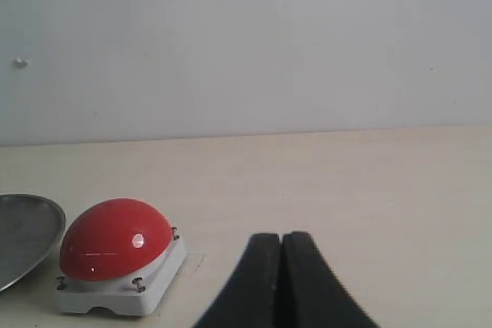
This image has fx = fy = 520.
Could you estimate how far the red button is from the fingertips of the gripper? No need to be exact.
~324 millimeters.
